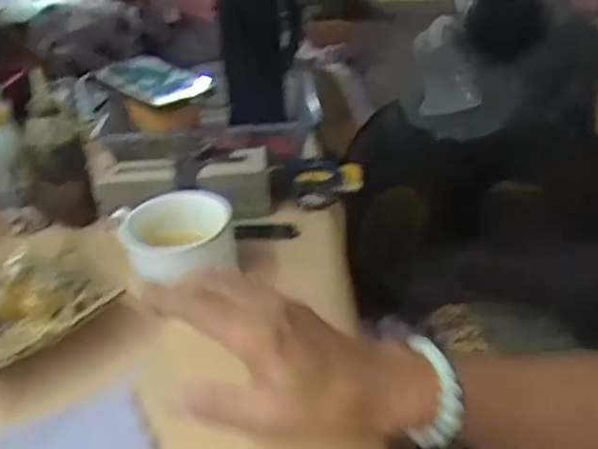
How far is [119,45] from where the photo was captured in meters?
1.495

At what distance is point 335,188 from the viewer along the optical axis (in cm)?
59.6

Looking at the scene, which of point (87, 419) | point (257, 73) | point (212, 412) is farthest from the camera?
point (257, 73)

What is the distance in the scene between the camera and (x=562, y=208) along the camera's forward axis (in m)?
1.560

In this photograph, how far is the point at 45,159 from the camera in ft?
1.707

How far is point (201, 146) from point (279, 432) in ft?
1.322

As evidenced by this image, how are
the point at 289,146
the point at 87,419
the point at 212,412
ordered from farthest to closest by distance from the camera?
the point at 289,146 → the point at 87,419 → the point at 212,412

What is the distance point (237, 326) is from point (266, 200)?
0.289 meters

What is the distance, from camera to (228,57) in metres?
0.719

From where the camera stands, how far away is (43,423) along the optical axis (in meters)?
0.352

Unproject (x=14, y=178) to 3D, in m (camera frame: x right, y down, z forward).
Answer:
(-0.270, -0.044, 0.534)

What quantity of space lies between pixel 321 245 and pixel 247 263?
7.3 centimetres

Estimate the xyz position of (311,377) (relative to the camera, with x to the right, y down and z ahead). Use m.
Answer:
(0.006, 0.074, 0.282)

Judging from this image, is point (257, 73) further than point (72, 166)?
Yes

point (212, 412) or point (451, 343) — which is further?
point (451, 343)

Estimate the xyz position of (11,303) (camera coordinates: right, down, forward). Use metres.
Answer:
(-0.202, 0.056, 0.396)

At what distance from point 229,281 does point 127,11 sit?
4.268ft

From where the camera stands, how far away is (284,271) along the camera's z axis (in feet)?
1.710

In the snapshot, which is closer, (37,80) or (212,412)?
(212,412)

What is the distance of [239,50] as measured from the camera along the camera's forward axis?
0.697m

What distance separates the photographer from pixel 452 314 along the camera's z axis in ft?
2.206

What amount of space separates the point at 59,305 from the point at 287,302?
18.8 centimetres

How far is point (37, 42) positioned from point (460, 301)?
1.312 m
